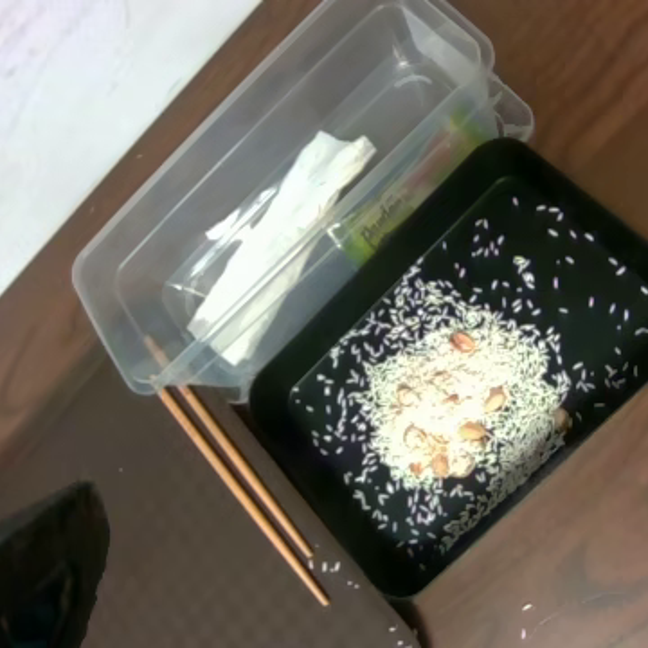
Input: Given the gripper's current pointing direction, how far ahead of the fingertips is the black tray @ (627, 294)?
Output: Roughly 0.285m
Input: If I wanted my jaws lined up with the black tray, how far would I slide sideways?
Output: 0.156m right
